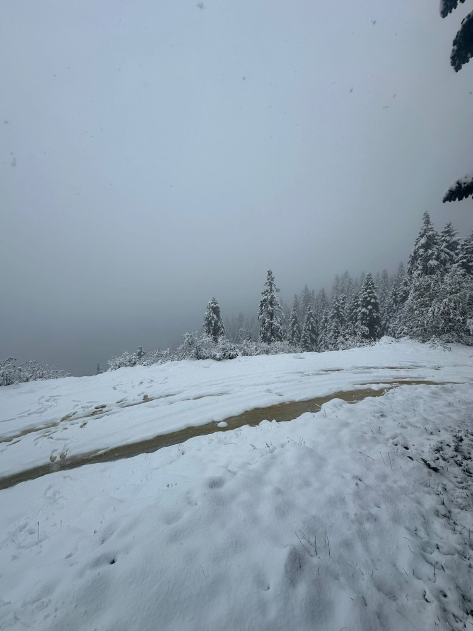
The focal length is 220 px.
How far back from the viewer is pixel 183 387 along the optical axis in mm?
8297

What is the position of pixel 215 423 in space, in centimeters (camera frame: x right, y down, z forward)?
(-54, 277, 572)

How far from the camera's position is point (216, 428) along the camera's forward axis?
17.9 feet

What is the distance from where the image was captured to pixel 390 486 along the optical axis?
327cm

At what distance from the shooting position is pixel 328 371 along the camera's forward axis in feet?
30.5

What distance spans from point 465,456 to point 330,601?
360 centimetres

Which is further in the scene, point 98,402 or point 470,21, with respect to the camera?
point 98,402

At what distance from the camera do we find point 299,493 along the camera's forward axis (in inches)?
124

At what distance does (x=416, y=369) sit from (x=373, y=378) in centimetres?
270

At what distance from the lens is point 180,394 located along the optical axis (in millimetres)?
7648

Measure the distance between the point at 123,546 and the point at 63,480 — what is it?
257 cm

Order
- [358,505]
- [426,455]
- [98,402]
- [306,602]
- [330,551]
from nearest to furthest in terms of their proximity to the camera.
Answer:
[306,602] < [330,551] < [358,505] < [426,455] < [98,402]

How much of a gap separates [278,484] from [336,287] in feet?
214

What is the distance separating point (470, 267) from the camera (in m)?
20.4

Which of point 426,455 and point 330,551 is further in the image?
point 426,455

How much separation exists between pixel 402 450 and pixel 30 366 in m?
16.7

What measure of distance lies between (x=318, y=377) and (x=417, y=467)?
4944 mm

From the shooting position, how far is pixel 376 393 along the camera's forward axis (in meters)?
6.82

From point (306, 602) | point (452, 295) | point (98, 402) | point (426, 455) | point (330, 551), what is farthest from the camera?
point (452, 295)

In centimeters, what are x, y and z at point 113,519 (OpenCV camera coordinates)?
(-159, 265, 288)

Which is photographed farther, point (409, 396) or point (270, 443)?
point (409, 396)

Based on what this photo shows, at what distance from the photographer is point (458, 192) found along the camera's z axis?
4.19m

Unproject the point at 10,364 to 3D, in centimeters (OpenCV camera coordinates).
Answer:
(-1020, 221, 1002)
